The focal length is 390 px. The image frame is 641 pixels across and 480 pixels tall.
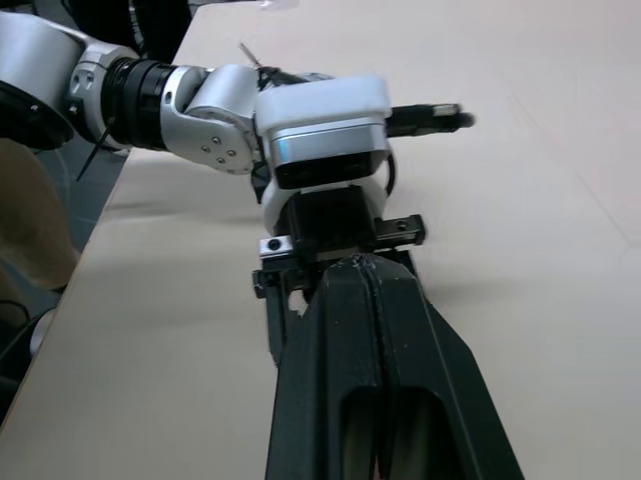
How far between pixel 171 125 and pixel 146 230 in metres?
0.096

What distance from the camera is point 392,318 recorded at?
6.7 centimetres

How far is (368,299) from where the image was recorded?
7.1 cm

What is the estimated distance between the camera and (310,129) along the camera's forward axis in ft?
0.438

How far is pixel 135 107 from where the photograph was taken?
232 mm

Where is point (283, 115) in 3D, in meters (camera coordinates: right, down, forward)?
(-0.013, -0.042, 0.131)

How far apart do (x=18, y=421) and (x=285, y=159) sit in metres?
0.194

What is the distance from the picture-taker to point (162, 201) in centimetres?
31.4

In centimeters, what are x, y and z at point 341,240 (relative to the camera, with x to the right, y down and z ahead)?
(0.8, 0.0, 16.2)

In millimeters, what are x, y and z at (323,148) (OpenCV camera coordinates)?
(0, -32, 134)

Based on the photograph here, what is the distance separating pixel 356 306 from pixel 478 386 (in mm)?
23

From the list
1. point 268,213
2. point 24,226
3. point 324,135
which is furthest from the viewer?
point 24,226

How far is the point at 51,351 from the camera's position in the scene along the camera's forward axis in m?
0.222

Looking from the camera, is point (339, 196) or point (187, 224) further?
point (187, 224)

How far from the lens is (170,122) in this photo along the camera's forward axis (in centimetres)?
22.9

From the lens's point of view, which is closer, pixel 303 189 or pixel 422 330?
pixel 422 330

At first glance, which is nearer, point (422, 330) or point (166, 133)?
point (422, 330)

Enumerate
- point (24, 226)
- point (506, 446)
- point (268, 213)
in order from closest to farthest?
point (506, 446) → point (268, 213) → point (24, 226)

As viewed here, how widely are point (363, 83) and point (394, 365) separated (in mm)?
107

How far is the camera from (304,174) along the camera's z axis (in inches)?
5.81

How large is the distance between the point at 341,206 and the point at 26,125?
0.212 metres

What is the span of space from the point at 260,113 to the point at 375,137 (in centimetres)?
4.0

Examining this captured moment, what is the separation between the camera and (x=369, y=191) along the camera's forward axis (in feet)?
0.580
